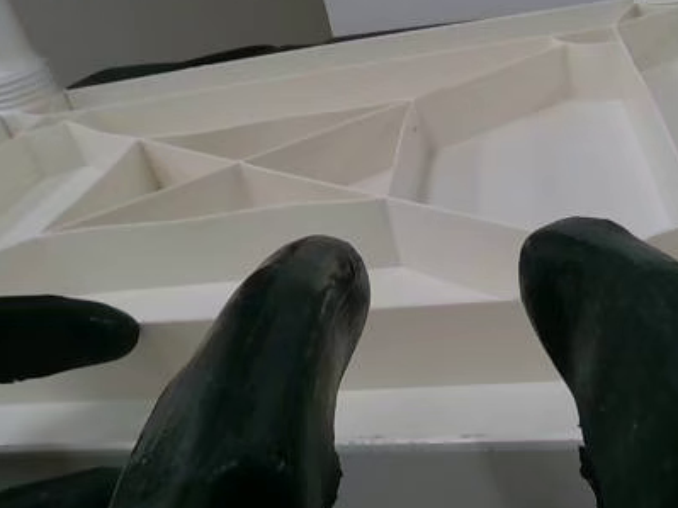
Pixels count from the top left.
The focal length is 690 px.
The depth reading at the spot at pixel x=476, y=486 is 16.8 centimetres.
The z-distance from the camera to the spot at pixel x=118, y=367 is 24.0 centimetres.
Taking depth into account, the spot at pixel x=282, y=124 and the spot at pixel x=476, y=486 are 25.0 centimetres apart.
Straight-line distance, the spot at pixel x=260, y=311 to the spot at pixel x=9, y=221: 39.7 centimetres.
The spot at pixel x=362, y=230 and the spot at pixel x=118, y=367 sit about 9.7 centimetres from each other.
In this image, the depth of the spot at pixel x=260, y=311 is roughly 7.4 centimetres.
